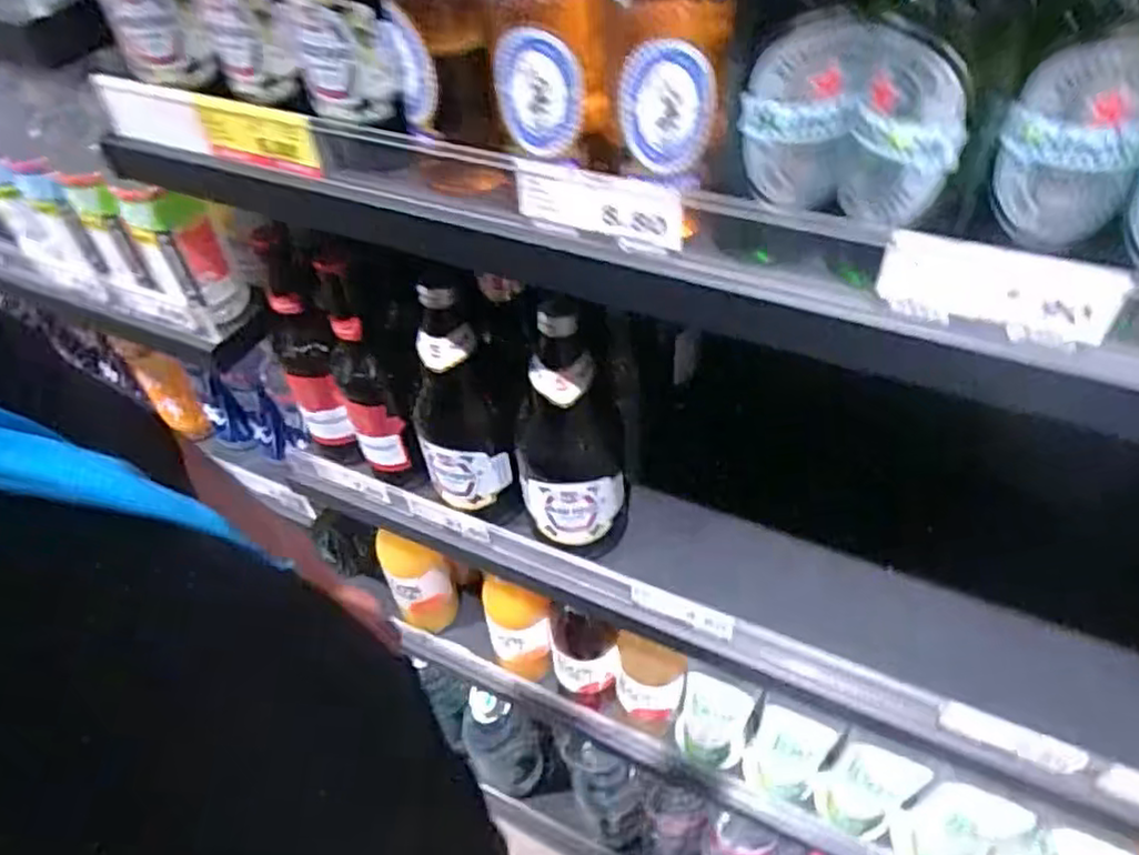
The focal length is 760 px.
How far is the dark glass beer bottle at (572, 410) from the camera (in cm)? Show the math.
Edges: (554, 295), (580, 554)
True size: about 21.6 cm
Apparent size = sqrt((580 - 554)^2 + (554 - 295)^2) = 260 px
Distance = focal length * true size / apparent size = 760 * 21.6 / 260 = 63.1 cm
